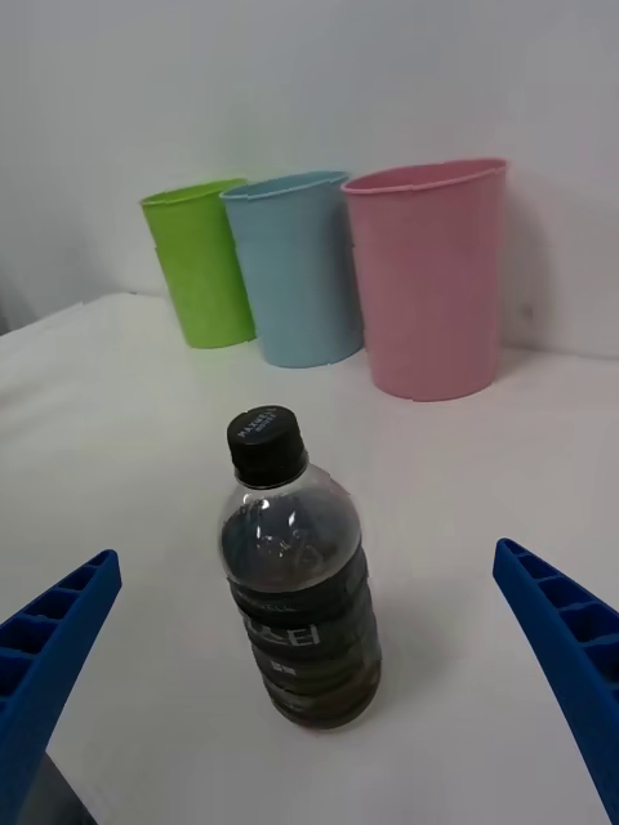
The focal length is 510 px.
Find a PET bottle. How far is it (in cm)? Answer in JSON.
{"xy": [301, 582], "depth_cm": 21.5}
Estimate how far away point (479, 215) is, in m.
0.459
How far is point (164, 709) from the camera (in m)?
0.300
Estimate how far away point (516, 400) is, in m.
0.530
